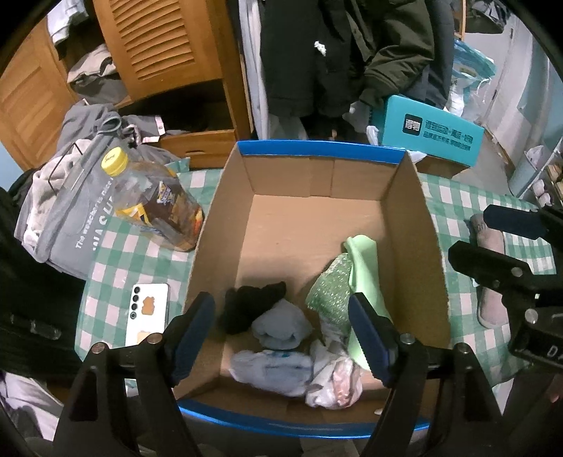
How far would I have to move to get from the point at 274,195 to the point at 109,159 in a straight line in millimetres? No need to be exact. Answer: 250 mm
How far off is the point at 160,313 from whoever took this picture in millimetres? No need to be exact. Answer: 269 mm
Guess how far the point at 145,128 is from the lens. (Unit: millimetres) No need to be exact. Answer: 668 mm
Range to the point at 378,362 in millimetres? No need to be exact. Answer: 68 mm
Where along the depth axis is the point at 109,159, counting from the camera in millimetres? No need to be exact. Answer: 161 mm
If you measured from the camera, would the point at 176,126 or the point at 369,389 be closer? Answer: the point at 369,389
